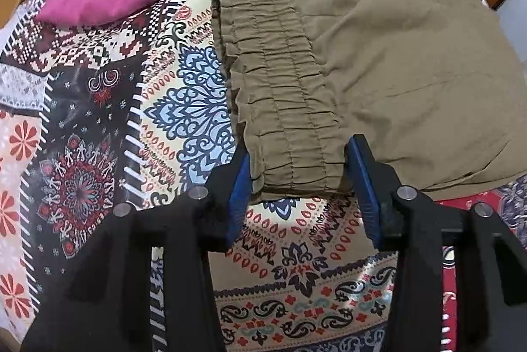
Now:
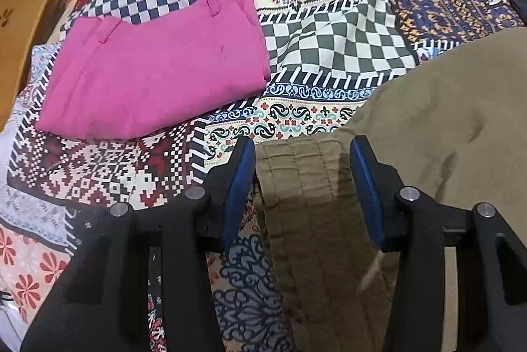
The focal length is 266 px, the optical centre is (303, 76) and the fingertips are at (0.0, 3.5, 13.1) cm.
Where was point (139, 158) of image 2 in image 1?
[123, 24]
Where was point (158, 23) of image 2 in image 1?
out of view
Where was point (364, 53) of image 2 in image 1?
out of view
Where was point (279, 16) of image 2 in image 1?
out of view
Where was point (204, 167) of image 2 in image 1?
[176, 14]
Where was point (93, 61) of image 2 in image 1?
out of view
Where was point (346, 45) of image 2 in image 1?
out of view
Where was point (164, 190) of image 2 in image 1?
[141, 37]
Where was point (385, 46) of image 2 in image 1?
out of view
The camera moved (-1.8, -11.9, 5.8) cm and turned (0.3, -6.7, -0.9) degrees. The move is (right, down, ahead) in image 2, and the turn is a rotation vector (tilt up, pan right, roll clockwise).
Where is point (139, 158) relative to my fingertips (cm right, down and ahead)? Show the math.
Same point in image 1: (123, 24)
Lens distortion: too large to triangulate
Estimated depth ≈ 17.8 cm
Right of the camera ≈ -13.3 cm
Down from the camera ≈ 6.7 cm
Offset = (right, down, depth) - fingertips = (-13.3, 6.7, 17.8) - (0.0, 3.5, 13.1) = (-13.3, 3.2, 4.7) cm
Would the fingertips close on that exact spot? no
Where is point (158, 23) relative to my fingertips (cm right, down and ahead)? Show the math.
Same point in image 1: out of view, so can't triangulate
Estimated depth ≈ 28.3 cm
Right of the camera ≈ -17.6 cm
Down from the camera ≈ -6.4 cm
Offset = (right, down, depth) - fingertips = (-17.6, -6.4, 28.3) - (0.0, 3.5, 13.1) = (-17.6, -9.9, 15.2) cm
Would the fingertips close on that exact spot? no
